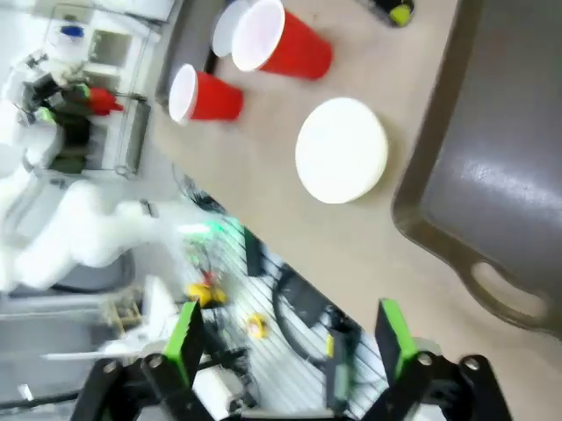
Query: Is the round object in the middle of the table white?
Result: Yes, it's white.
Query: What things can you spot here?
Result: Red cups, a round white object, a dark tray, gripper fingers, a white robot arm, cables
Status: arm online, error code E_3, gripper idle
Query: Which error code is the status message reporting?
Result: E_3
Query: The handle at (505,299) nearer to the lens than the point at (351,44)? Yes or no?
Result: Yes.
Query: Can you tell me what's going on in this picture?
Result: A robot's gripper with black and green fingers hangs over a tan table holding red cups, a round white object and a dark tray, with a white robot arm and clutter off to the side.
